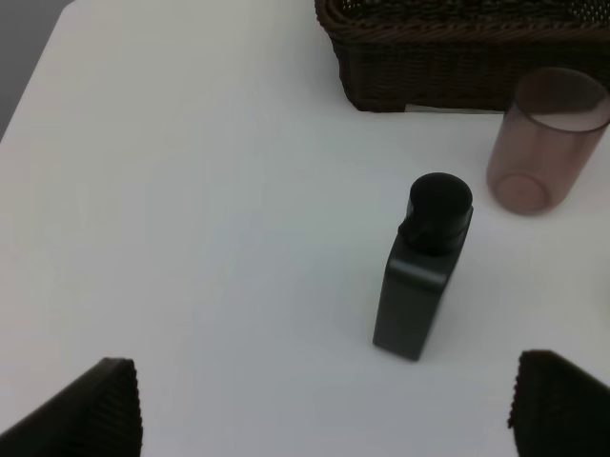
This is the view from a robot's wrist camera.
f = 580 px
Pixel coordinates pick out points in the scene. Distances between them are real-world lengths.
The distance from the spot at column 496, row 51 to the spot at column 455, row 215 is 9 in.
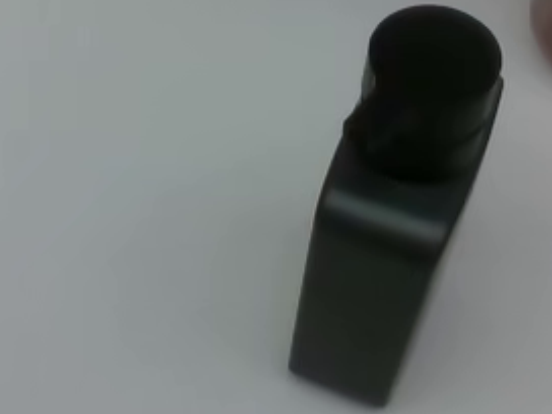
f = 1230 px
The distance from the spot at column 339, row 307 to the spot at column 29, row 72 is 7 in.
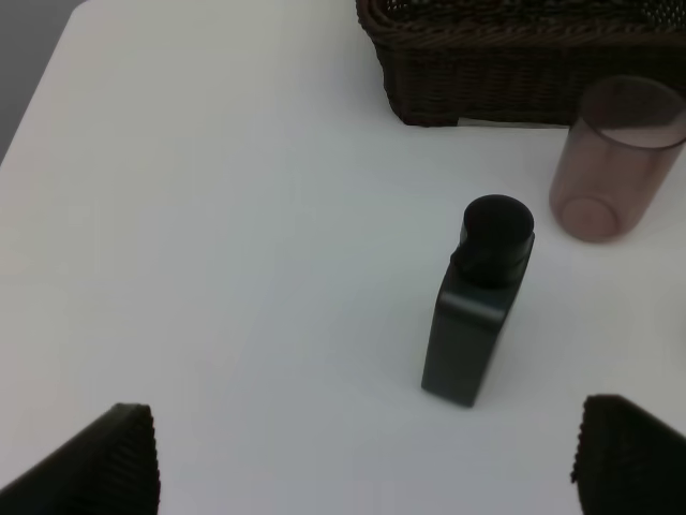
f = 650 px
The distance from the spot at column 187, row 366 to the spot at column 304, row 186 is 6 in.
